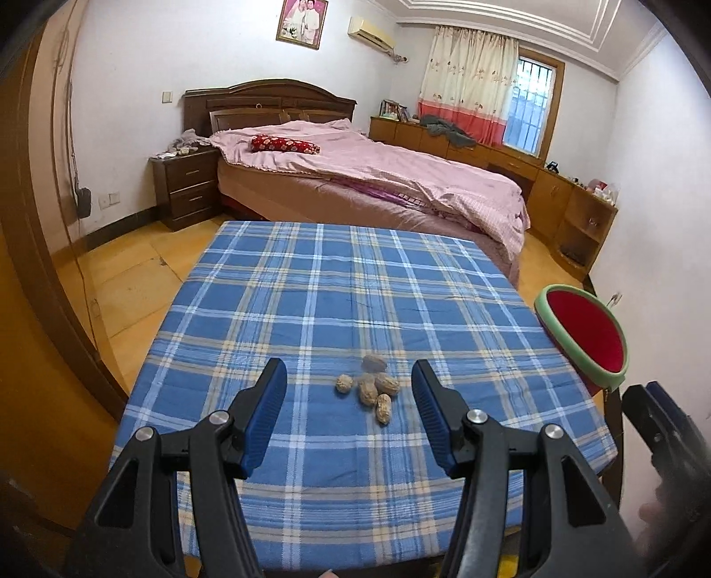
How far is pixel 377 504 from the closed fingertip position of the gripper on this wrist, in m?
0.136

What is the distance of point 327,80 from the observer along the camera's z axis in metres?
2.298

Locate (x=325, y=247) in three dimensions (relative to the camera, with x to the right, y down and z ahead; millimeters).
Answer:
(-45, -80, 472)

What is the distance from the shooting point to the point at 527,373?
288mm

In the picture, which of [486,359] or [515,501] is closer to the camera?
[515,501]

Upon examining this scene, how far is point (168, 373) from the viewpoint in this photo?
228 mm

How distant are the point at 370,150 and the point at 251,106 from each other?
109.8 centimetres

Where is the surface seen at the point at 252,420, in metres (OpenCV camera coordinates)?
(-0.031, 0.039, 0.074)

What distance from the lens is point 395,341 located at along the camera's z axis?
31.6 cm

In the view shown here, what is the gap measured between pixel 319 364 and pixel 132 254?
1.738m

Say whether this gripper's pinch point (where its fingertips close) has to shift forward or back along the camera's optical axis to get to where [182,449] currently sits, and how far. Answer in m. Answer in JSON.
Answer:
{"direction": "back", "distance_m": 0.070}

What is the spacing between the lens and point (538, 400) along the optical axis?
10.02 inches

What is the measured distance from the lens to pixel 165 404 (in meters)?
0.201

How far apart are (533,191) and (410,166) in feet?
6.370

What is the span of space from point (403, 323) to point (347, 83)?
3.354m

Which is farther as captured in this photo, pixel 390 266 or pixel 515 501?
pixel 390 266

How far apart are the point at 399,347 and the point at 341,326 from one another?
73 millimetres

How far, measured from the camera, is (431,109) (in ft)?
9.694

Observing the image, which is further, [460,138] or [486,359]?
[460,138]

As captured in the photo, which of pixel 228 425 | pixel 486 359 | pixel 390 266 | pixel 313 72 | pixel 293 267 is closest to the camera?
pixel 228 425

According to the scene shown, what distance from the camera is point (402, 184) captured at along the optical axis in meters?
1.066

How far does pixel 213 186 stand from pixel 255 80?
3.426 ft

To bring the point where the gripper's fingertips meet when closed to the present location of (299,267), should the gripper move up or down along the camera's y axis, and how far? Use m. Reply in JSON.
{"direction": "up", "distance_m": 0.074}

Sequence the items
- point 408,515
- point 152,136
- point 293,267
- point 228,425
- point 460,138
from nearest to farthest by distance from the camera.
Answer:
point 228,425 < point 408,515 < point 293,267 < point 152,136 < point 460,138

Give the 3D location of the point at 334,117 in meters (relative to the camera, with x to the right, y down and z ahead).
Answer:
(-0.190, -1.952, 2.568)

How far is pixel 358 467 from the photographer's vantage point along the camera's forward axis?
0.192m

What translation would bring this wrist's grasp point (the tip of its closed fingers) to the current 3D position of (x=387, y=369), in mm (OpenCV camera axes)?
(38, 46, 150)
